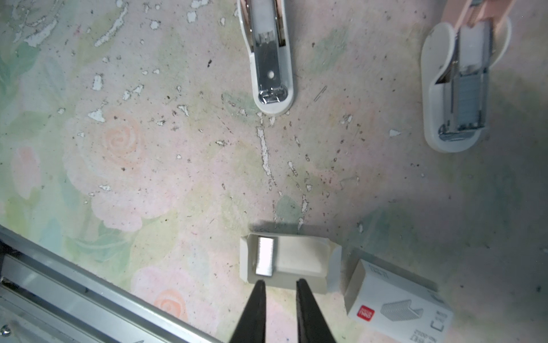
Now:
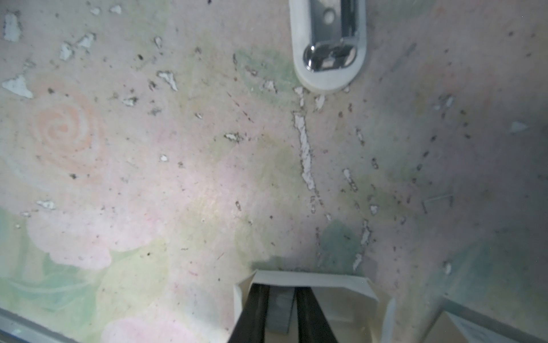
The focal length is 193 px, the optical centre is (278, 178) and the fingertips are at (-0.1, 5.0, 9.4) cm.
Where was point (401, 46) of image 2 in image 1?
[318, 87]
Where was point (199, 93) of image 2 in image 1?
[201, 117]
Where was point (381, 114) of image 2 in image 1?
[309, 127]
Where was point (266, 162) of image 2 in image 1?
[240, 158]
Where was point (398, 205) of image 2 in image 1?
[324, 185]
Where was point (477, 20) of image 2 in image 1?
[360, 72]
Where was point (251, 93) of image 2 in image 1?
[231, 116]
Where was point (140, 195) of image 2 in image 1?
[163, 180]
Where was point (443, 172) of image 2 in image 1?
[350, 162]
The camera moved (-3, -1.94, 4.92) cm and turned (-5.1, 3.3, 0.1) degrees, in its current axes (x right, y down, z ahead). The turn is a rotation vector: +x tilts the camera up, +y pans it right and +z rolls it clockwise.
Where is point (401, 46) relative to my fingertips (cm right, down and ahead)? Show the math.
Same point in image 1: (318, 87)
Lens distortion: small
With the camera's turn undone = (318, 87) rotated by (5.1, -3.3, -0.1) degrees = (308, 66)
Parallax in x = 308 - 401 = -93 px
Pixels from centre = 308 - 278 = 30 px
Depth = (focal length · move right - pixels from centre · move ahead) / parallax = (193 · (-3) - 30 · 4.92) / (-93) = (-579 - 147.6) / (-93) = -726.6 / (-93) = 7.8 cm
Right of the camera ≈ 5.0 cm
Down from the camera ≈ -5.0 cm
Offset = (right, down, depth) - fingertips = (5.0, -5.0, 7.8) - (-0.1, 5.0, 9.4) = (5.1, -10.0, -1.6) cm
Is that point where the fingertips would close? no
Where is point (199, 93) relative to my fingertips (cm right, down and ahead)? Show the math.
Same point in image 1: (201, 117)
Lens distortion: small
With the camera's turn undone = (201, 117) rotated by (5.1, -3.3, -0.1) degrees = (185, 96)
Parallax in x = 185 - 199 = -14 px
Pixels from centre = 185 - 278 = -93 px
Depth = (focal length · move right - pixels from centre · move ahead) / parallax = (193 · (-3) - (-93) · 4.92) / (-14) = (-579 - (-457.56)) / (-14) = -121.44 / (-14) = 8.7 cm
Right of the camera ≈ -3.6 cm
Down from the camera ≈ -3.6 cm
Offset = (right, down, depth) - fingertips = (-3.6, -3.6, 8.7) - (-0.1, 5.0, 9.4) = (-3.5, -8.6, -0.7) cm
Is that point where the fingertips would close? no
